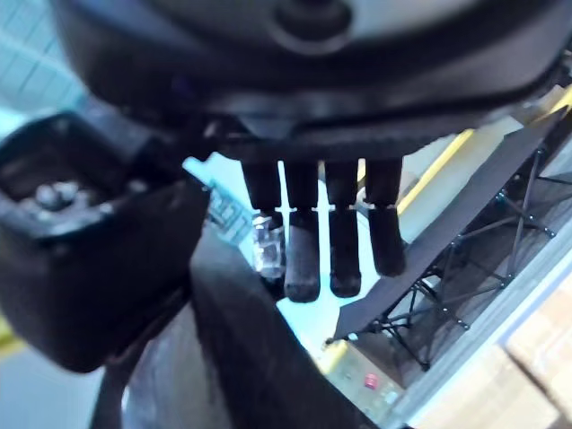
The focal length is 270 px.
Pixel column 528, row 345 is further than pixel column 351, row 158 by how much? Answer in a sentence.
Depth difference is 93.5 cm.
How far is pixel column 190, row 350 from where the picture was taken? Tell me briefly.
Estimated at 5.6 cm.
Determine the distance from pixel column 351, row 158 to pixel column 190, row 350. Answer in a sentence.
My estimate is 5.6 cm.
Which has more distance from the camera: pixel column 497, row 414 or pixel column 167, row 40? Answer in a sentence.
Pixel column 497, row 414 is farther.
